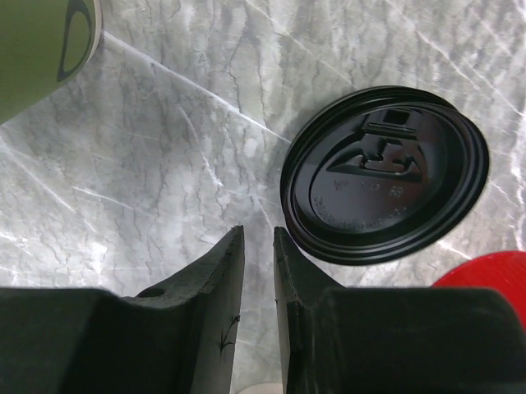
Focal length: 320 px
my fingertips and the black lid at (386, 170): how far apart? 2.7 inches
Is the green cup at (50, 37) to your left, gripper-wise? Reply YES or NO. YES
